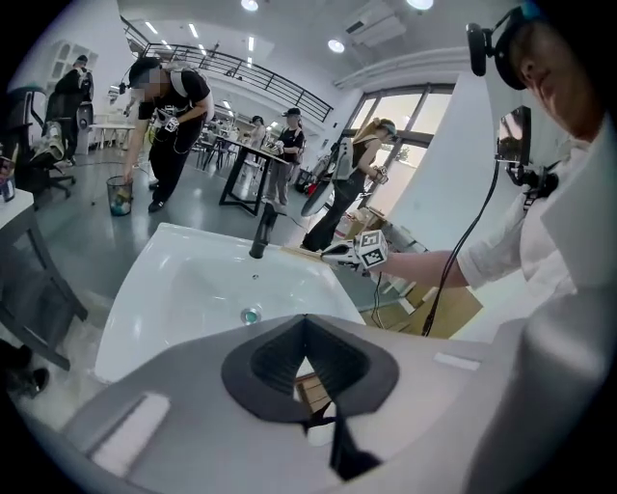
I want to know how far the spot at (x=399, y=146) is from the camera. Approx. 8.5 feet.
What is the distance between the camera and the spot at (x=409, y=169)? Approx. 8.1 feet.
Compute the depth of the spot at (x=395, y=150) in camera coordinates. Approx. 8.7 feet.
The spot at (x=205, y=221) further away than the spot at (x=368, y=283)? (Y/N) N.
